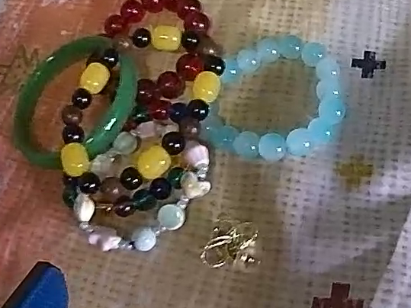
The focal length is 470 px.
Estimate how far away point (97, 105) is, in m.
0.207
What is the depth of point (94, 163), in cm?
19.5
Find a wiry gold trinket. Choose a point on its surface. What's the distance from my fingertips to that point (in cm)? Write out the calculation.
Where the fingertips would meet: at (265, 271), depth ~ 12.9 cm
Wiry gold trinket: at (230, 245), depth ~ 18.4 cm
Forward = object depth - fingertip depth = 18.4 - 12.9 = 5.5 cm
Right of the fingertips ~ -1.4 cm
Down from the fingertips ~ 0.5 cm
Distance = sqrt(forward**2 + right**2 + down**2) = sqrt(5.5**2 + (-1.4)**2 + 0.5**2) = 5.7 cm
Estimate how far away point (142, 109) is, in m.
0.219
